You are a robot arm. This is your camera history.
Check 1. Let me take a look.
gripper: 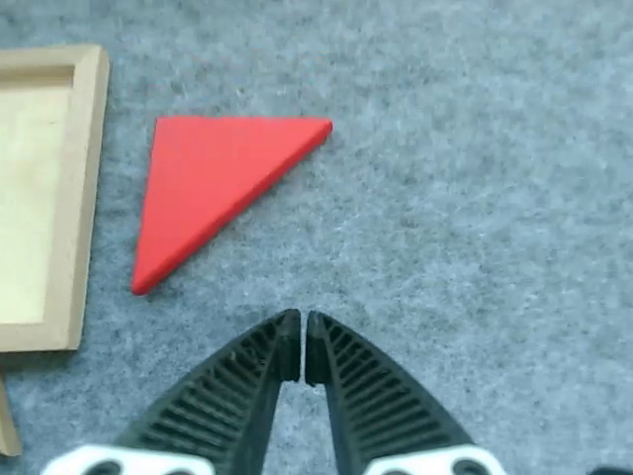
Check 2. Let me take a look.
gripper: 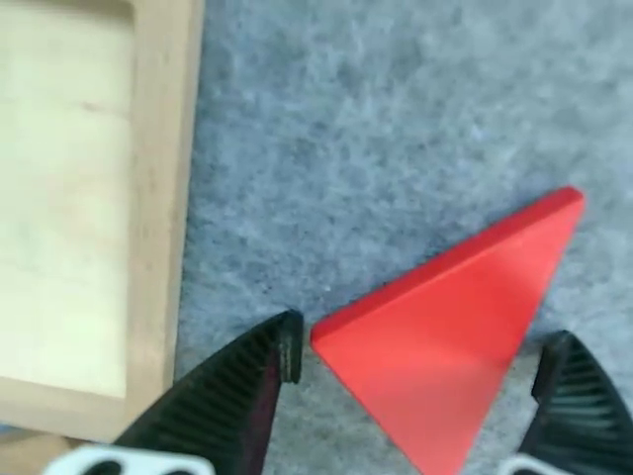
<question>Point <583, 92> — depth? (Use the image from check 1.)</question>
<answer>~18.0 cm</answer>
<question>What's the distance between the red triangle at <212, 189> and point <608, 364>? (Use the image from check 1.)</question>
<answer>~15.4 cm</answer>
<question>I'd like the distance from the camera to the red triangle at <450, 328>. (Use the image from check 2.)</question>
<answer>~10.4 cm</answer>
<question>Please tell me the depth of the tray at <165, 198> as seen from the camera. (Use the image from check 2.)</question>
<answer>~9.1 cm</answer>
